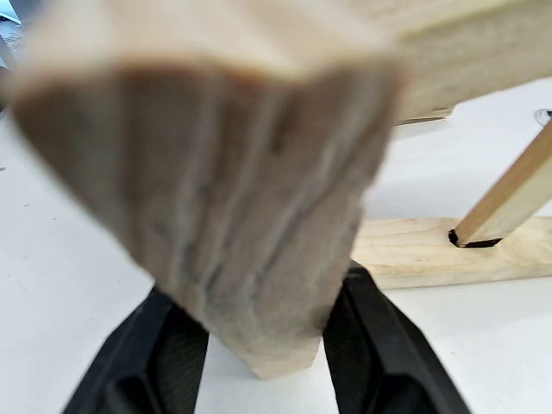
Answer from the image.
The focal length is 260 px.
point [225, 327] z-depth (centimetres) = 6.8
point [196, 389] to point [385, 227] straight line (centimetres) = 13.5
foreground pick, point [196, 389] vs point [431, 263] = point [196, 389]
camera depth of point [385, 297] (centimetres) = 6.5
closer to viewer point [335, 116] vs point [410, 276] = point [335, 116]
